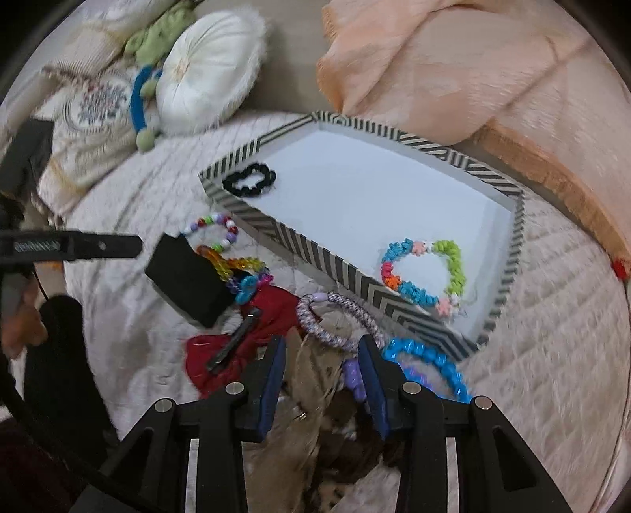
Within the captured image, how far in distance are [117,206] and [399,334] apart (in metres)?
0.485

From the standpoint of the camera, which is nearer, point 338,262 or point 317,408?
point 317,408

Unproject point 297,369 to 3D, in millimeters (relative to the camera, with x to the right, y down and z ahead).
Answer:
(-11, 50, 130)

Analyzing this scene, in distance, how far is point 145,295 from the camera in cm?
20.2

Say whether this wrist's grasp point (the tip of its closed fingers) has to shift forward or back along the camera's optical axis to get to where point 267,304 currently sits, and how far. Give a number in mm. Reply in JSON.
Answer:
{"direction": "forward", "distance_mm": 35}

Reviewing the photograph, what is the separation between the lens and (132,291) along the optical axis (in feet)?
0.677

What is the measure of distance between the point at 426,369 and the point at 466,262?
108 millimetres

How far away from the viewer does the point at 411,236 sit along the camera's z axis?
21.5cm

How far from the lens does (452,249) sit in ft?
0.625

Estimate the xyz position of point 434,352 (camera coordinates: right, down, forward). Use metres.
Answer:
(0.080, 0.050, 0.149)

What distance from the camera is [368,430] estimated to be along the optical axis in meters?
0.116

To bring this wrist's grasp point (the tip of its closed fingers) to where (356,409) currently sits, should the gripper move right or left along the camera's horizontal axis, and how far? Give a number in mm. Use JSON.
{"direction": "right", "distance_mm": 21}

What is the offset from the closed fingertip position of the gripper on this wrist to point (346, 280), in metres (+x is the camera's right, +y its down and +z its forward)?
(0.020, -0.036, 0.050)

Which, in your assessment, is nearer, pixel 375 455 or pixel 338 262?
pixel 375 455

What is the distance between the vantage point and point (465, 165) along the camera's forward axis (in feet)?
0.791

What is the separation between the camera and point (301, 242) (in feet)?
0.600

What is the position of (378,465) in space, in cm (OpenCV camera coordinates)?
(3.8, 11.5, 11.6)

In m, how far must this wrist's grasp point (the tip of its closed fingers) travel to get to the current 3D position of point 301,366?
0.016

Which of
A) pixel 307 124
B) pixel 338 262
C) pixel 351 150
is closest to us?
pixel 338 262

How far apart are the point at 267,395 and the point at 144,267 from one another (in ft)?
0.771

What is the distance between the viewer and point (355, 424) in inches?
4.68

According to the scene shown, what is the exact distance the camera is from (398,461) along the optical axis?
0.103 meters

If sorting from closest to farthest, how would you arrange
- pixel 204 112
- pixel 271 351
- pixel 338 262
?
pixel 271 351 < pixel 338 262 < pixel 204 112

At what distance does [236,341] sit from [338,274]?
8.7 cm

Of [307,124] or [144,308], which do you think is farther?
[307,124]

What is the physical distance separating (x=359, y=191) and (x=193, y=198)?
21.8cm

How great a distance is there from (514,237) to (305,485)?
258 mm
